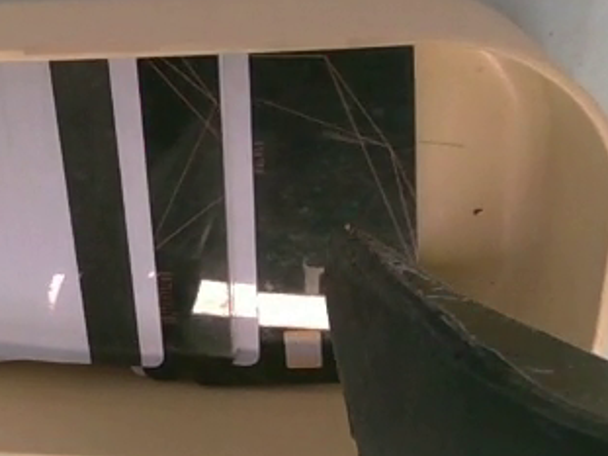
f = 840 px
The camera sees the spot at (413, 390) at a depth of 11.1 cm.
The spot at (302, 79) appears at a camera distance of 17.1 cm.
Measured from the camera, the closer of the spot at (245, 235) and the spot at (565, 372) is the spot at (565, 372).
From the viewpoint of this photo, the spot at (239, 186) is 18.1 cm away.
